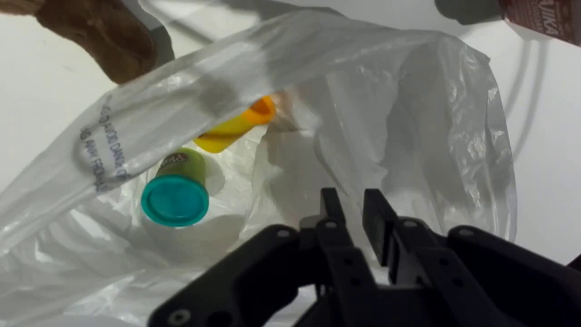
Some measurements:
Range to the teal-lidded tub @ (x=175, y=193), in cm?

25.9 cm

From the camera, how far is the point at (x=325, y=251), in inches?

4.1 in

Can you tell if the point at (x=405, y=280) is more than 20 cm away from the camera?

No

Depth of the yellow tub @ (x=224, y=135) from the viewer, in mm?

255 mm

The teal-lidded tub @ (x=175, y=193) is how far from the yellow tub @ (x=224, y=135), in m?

0.059 m

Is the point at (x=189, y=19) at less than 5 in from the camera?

No

